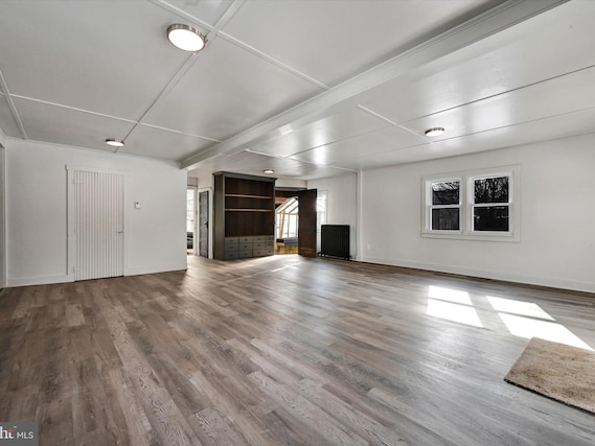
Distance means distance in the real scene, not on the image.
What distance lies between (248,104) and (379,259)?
5.48 m

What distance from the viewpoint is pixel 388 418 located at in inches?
62.9

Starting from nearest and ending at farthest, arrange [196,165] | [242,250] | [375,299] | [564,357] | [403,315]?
[564,357]
[403,315]
[375,299]
[196,165]
[242,250]

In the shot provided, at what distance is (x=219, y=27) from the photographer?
1.94 metres

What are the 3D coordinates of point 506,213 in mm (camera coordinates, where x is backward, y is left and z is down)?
(-5169, -4041, -182)

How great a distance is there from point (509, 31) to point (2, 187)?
6742 millimetres

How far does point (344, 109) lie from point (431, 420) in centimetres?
280

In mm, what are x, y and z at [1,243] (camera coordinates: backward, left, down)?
(-4394, 4759, 337)

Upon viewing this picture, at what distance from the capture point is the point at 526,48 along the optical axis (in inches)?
83.7

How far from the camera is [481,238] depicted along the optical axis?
5.43 m

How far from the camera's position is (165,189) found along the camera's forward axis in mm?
6168

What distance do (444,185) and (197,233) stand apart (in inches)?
294

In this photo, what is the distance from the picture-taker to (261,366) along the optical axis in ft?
7.10

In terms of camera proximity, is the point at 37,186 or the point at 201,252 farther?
the point at 201,252

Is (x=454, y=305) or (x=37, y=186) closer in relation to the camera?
(x=454, y=305)

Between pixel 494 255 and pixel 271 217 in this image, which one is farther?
pixel 271 217

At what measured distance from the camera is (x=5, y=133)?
4322mm

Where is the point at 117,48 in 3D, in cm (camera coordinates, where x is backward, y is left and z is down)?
(-218, 144, -140)

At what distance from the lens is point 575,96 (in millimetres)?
2970

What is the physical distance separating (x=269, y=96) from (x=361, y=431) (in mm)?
3026

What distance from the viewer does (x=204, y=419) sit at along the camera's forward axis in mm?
1593

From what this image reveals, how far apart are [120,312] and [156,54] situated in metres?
2.95

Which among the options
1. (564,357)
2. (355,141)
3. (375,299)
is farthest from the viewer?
(355,141)
